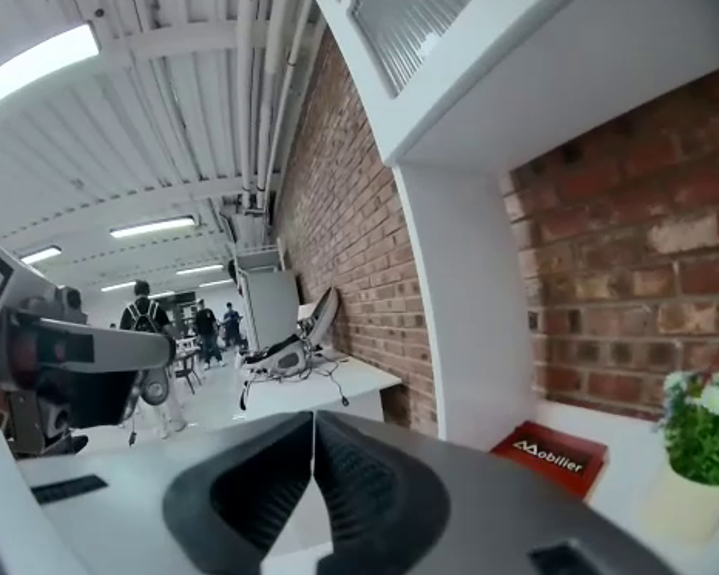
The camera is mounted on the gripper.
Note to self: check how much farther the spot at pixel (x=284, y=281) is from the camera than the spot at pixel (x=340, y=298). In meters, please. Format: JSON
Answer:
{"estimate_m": 0.83}
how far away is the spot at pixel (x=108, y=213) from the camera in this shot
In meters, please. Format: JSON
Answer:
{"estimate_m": 1.89}
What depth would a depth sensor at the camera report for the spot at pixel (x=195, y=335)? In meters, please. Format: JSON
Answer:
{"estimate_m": 3.26}
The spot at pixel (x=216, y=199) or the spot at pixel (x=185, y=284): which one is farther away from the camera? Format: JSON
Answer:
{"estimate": "spot at pixel (x=185, y=284)"}
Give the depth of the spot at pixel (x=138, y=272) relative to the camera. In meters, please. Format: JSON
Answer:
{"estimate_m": 3.09}
